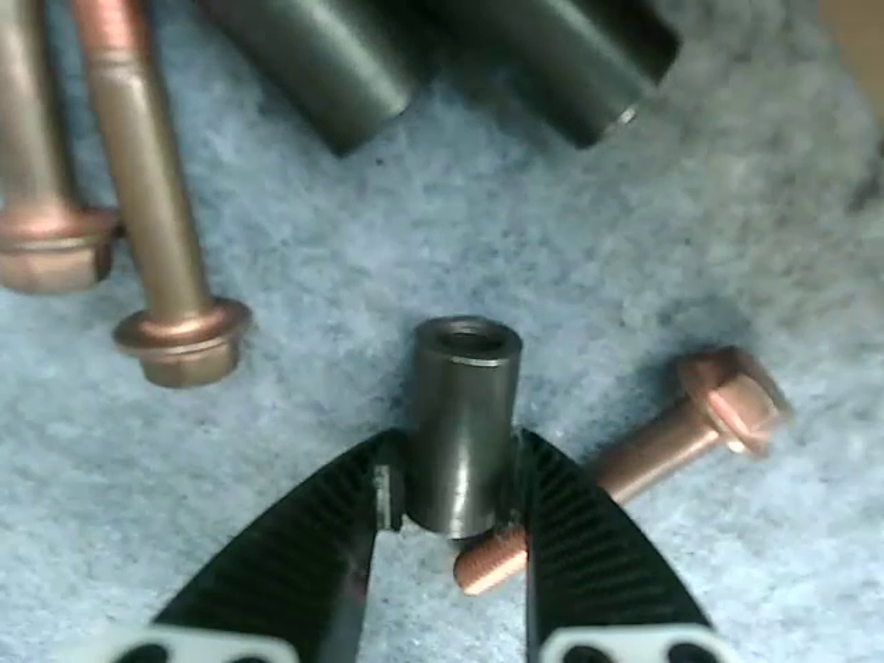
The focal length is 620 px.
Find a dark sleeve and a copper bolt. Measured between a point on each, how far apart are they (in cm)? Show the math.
Dark sleeve: pixel (464, 381), depth ~ 9.7 cm
Copper bolt: pixel (677, 431), depth ~ 10.3 cm
Gap in the image plane ~ 3.6 cm
Depth gap = 10.3 - 9.7 = 0.6 cm
Straight-line distance = sqrt(gap in the image plane**2 + depth gap**2) = sqrt(3.6**2 + 0.6**2) = 3.6 cm
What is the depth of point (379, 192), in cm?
9.6
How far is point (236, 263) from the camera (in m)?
0.103
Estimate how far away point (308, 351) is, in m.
0.111
